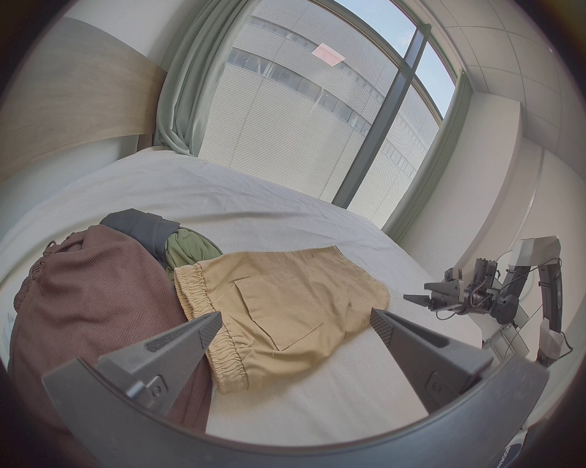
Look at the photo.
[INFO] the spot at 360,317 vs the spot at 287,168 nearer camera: the spot at 360,317
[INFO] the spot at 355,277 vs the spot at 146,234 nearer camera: the spot at 146,234
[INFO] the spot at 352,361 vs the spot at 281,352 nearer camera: the spot at 281,352
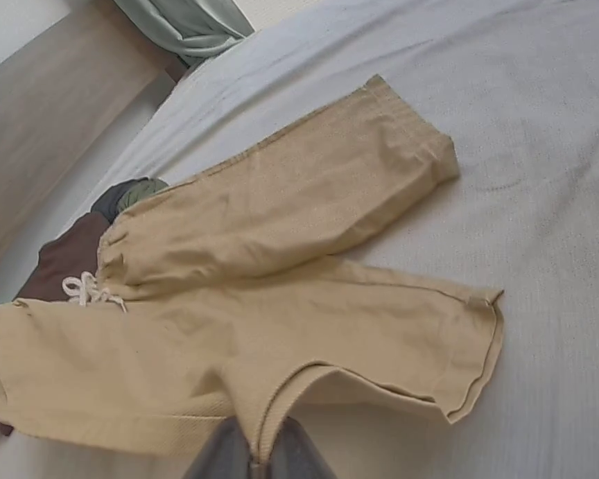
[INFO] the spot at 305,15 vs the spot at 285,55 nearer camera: the spot at 285,55
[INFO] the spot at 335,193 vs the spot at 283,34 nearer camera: the spot at 335,193
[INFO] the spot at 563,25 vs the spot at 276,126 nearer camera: the spot at 563,25
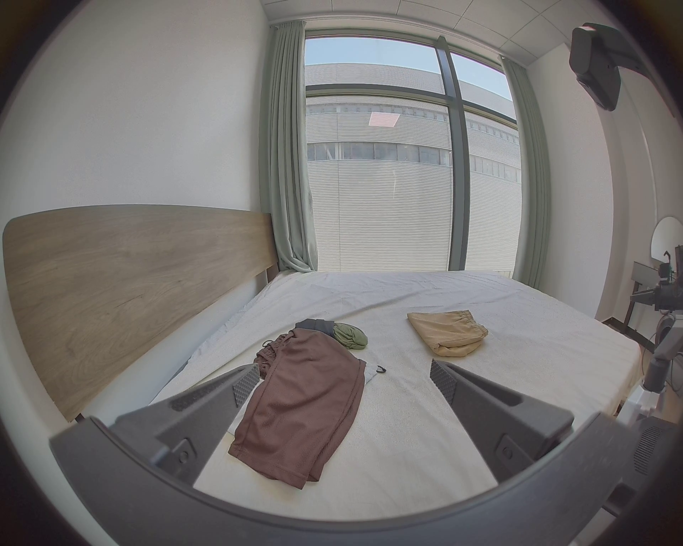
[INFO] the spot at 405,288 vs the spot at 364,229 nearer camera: the spot at 405,288
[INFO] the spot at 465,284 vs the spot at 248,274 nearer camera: the spot at 248,274
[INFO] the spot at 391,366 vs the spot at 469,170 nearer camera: the spot at 391,366
